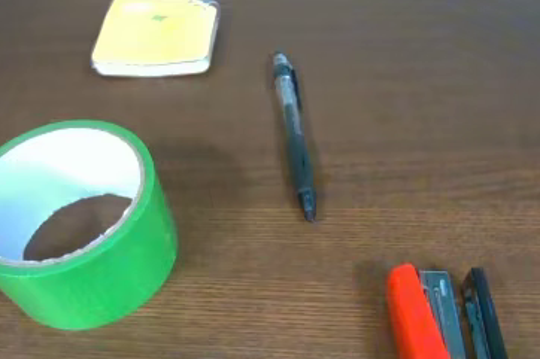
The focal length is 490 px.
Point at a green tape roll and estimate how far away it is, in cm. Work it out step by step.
Position in the image: (75, 161)
Edge pixels: (27, 134), (103, 323)
Size in the image = √((103 - 27)² + (323 - 134)²) = 204 px
Actual size ≈ 9.7 cm
Distance = focal length × actual size / size in the image = 490 × 9.7 / 204 = 23.3 cm
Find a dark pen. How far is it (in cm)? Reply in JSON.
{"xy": [284, 75], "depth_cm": 31.3}
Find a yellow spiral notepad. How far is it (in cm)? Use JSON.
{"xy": [158, 30], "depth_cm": 34.8}
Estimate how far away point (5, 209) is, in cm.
23.6
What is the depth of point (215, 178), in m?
0.275
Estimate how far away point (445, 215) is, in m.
0.248
